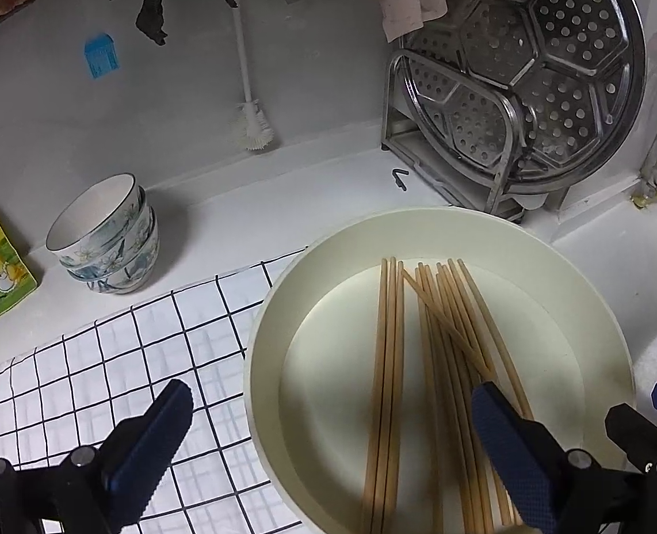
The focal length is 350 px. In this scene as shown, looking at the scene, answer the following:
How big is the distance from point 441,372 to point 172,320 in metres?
0.247

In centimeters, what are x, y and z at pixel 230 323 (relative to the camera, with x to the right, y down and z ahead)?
(-9.2, 5.2, 31.9)

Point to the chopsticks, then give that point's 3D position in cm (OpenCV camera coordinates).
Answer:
(385, 389), at (4.3, 9.2, 25.4)

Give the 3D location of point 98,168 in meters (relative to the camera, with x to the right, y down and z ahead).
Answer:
(-0.277, -0.122, 0.349)

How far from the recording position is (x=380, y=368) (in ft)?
0.864

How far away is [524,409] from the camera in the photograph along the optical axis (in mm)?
230

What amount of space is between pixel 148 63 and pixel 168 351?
0.303 m

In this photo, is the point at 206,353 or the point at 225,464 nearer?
the point at 225,464

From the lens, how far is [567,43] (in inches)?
8.03

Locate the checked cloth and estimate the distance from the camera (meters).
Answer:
(114,360), 0.290 meters

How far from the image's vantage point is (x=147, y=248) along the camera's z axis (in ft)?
1.050

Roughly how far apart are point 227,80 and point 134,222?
0.644 ft

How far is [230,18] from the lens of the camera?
301mm

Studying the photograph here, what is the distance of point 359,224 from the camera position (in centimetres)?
28.8

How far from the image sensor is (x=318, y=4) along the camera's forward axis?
32.7 cm

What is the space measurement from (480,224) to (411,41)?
0.257 meters

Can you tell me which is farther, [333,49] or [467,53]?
[333,49]

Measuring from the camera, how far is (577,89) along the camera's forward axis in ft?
0.715

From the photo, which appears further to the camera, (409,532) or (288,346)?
(288,346)
